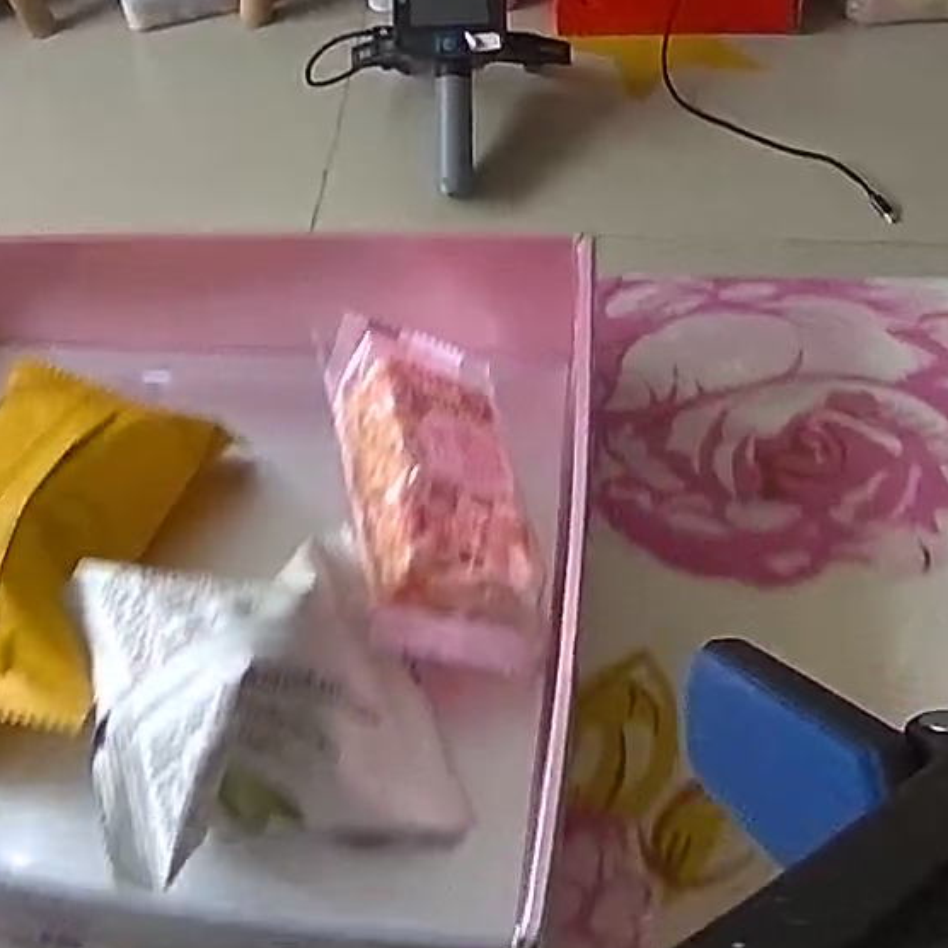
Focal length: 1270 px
### Dragging the mouse pointer from the yellow packet at (72,476) to the pink snack in this image, which way would it move, left or right? Return JSON.
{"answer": "right"}

### Splitting the image with a vertical line between the pink snack and the yellow packet at (72,476), is the pink snack in the right or left part? Return JSON.
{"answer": "right"}

